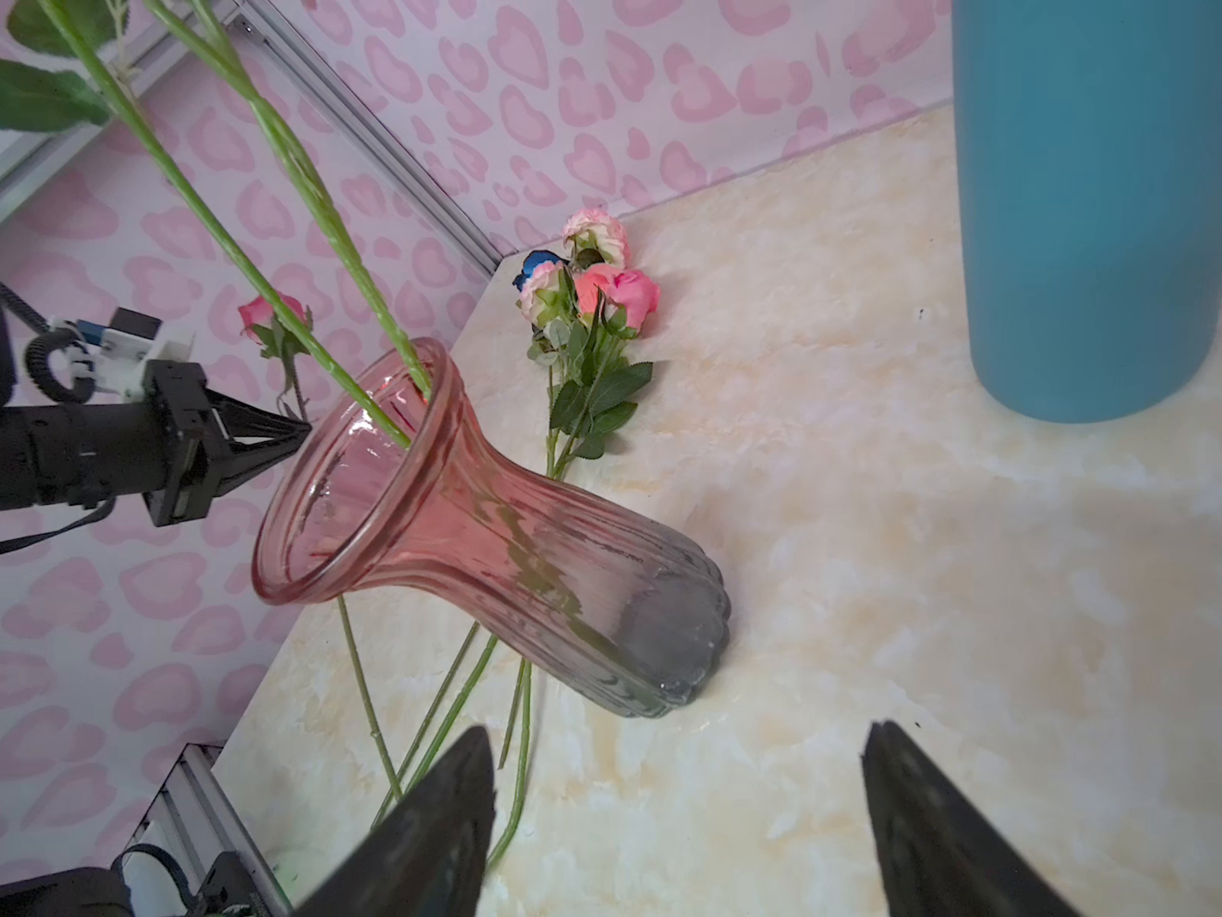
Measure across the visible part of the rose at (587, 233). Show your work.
Real size ≈ 6.9 cm
Edge pixels: (564, 227), (628, 244)
Size in the image = √((628 − 564)² + (244 − 227)²) = 66 px
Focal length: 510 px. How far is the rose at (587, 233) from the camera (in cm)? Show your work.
Distance from the camera = focal length × real size ÷ size in the image = 510 × 6.9 ÷ 66 = 53.3 cm
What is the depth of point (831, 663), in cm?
27.0
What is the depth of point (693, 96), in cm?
53.6
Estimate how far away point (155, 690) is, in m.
0.580
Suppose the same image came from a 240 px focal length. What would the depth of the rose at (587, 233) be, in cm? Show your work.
Distance from the camera = focal length × real size ÷ size in the image = 240 × 6.9 ÷ 66 = 25.1 cm
